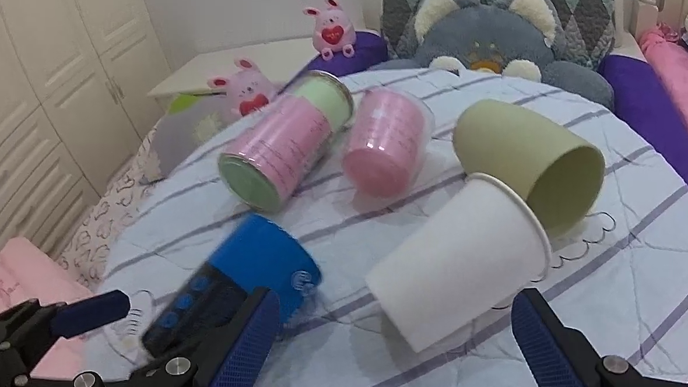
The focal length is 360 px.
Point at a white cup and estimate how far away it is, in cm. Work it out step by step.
Pixel: (483, 246)
Endpoints: (388, 315), (529, 209)
Span in the image = √((529 − 388)² + (315 − 209)²) = 176 px
True span ≈ 8.6 cm
Distance = focal length × true span ÷ span in the image = 360 × 8.6 ÷ 176 = 17.6 cm
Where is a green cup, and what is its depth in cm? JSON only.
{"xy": [490, 136], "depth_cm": 23.2}
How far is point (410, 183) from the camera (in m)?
0.275
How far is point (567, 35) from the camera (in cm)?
77.6
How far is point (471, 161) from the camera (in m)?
0.252
